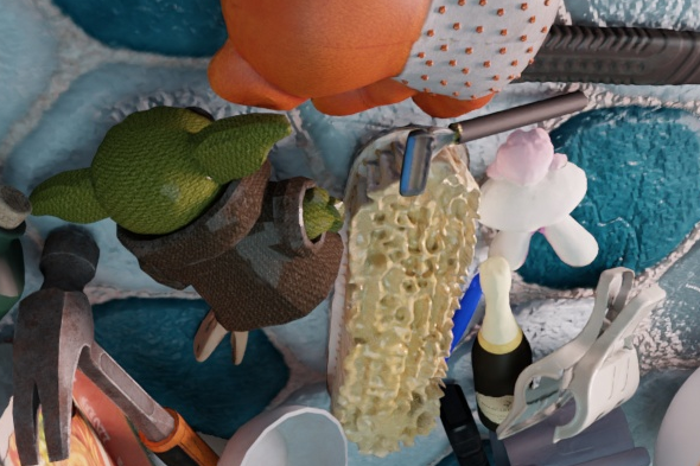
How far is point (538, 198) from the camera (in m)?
0.69
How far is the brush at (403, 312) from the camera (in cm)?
72.5
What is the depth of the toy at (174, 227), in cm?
61.0
